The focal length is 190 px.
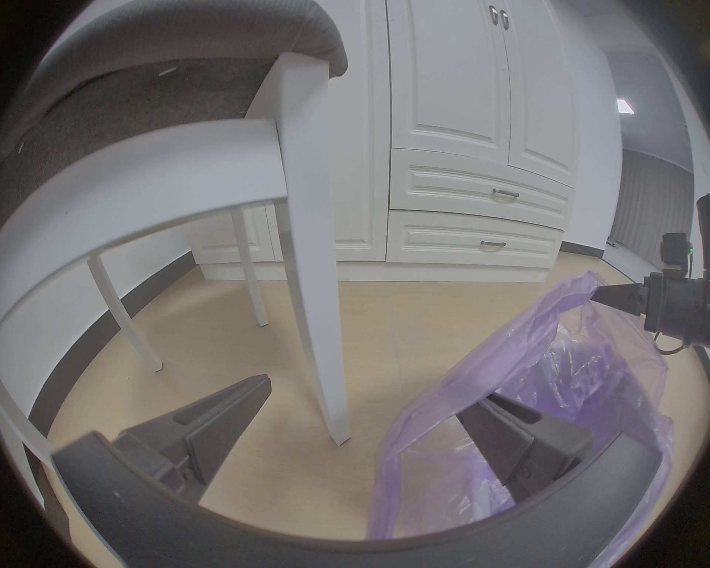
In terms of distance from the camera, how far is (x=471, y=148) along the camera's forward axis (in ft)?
1.462

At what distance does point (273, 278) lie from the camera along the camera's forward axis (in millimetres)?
723

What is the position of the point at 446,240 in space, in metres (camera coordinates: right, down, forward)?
(0.314, -0.154, 0.609)

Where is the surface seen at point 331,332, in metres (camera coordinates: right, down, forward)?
(-0.016, 0.033, 0.132)

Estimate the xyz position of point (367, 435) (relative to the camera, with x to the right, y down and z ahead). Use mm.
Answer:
(22, 252, 269)

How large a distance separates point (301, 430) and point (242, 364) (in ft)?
0.706

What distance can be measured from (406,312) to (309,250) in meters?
0.502

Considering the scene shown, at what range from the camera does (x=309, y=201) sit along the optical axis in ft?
0.285

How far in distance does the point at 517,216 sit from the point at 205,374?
1.051 m

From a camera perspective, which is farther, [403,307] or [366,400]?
[403,307]

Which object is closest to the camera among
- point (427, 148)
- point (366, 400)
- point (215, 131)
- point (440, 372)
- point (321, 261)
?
point (215, 131)

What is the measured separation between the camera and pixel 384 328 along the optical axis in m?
0.502

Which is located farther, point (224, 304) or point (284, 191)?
point (224, 304)

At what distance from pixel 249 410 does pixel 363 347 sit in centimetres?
39.1

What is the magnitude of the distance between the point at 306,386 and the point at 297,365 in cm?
6.1

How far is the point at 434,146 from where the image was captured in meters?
0.456

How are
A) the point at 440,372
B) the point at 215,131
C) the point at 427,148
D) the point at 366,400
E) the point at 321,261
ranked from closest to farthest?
the point at 215,131
the point at 321,261
the point at 366,400
the point at 440,372
the point at 427,148

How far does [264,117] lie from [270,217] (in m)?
0.602

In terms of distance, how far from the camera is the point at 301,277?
0.336 feet

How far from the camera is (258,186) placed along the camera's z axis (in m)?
0.072

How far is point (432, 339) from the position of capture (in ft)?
1.496

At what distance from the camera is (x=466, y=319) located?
1.685 feet

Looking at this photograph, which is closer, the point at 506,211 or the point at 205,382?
the point at 205,382
